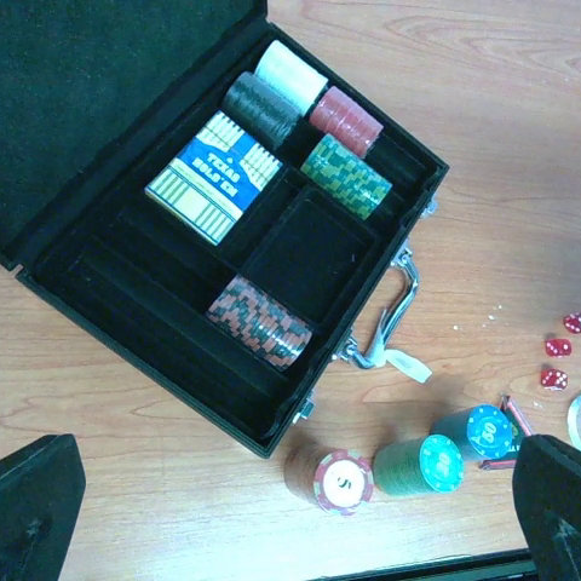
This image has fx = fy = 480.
**The gripper must shift which way to line up with the packed chip stacks, left or right?**
right

**The gripper must shift which way to line up with the card deck, left or right?**
left

**The card deck: still ahead of the fingertips after they advance 13 cm in the direction they face? True or false?**
true

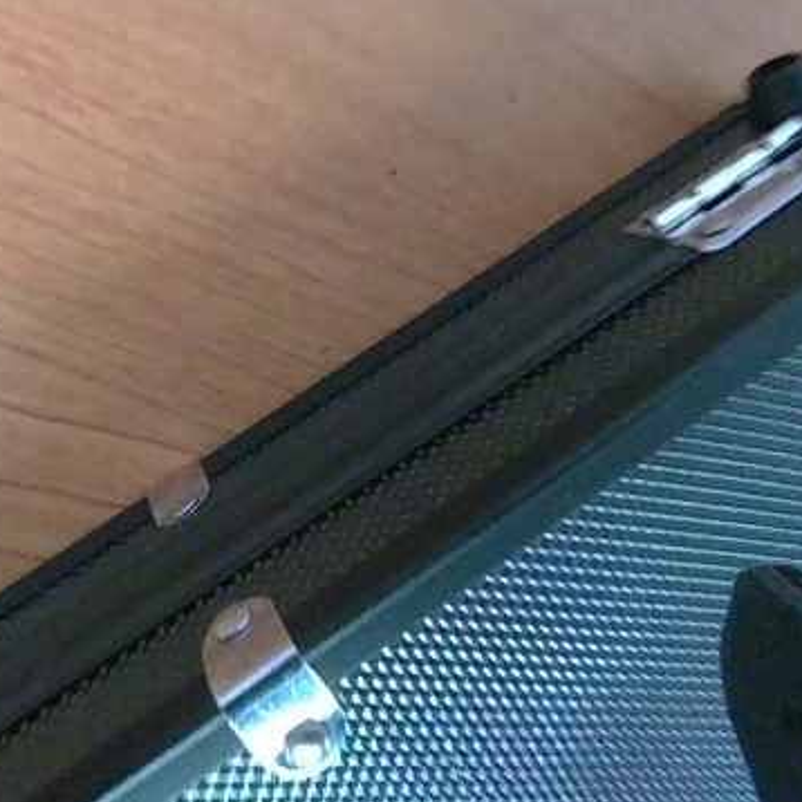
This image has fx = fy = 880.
**The gripper must shift which way to line up with the lid seen at (x=773, y=505), left or right?**
right

**The lid seen at (x=773, y=505): still ahead of the fingertips after they advance 5.9 cm in the direction they face? True or false?**
false

